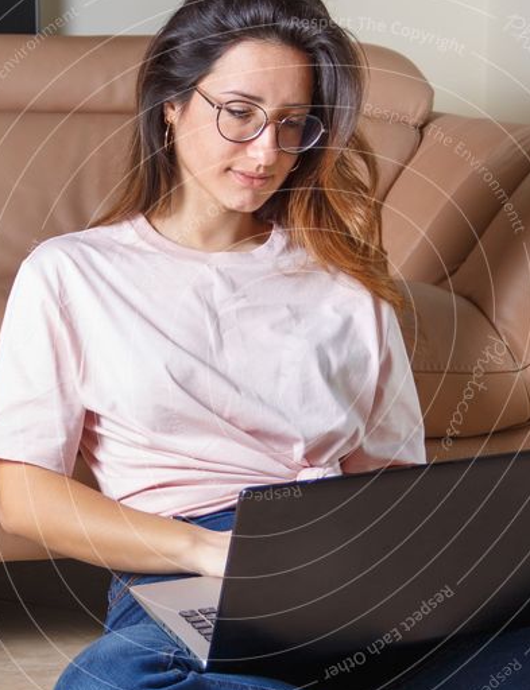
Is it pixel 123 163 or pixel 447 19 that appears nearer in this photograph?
pixel 123 163

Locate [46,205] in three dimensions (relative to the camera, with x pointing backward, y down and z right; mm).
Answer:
(-2508, -228, -357)

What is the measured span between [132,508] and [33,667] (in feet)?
1.69

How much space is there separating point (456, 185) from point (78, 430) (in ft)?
3.39

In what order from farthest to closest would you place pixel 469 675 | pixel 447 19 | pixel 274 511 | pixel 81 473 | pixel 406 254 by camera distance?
pixel 447 19, pixel 406 254, pixel 81 473, pixel 469 675, pixel 274 511

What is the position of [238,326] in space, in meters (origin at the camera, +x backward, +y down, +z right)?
(-1.44, -0.02, -0.03)

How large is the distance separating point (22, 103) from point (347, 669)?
1.58m

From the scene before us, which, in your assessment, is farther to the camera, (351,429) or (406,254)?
(406,254)

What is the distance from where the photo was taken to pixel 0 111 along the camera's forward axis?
104 inches

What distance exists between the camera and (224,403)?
1.41 meters

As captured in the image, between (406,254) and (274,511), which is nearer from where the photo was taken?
(274,511)

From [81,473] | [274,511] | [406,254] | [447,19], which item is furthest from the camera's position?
[447,19]

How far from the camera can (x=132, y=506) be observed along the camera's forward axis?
1.42 m

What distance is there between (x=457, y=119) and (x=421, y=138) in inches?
2.7

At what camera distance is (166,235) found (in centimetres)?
148

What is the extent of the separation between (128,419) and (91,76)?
1.37 metres

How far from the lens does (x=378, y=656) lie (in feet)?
4.22

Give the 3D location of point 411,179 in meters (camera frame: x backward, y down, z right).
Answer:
(-2.42, -0.26, 0.23)

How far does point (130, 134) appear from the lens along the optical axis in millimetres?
2609

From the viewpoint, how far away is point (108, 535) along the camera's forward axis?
1315mm

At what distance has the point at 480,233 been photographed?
2165 mm

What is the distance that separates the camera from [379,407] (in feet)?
4.90

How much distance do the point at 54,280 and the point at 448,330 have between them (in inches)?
25.9
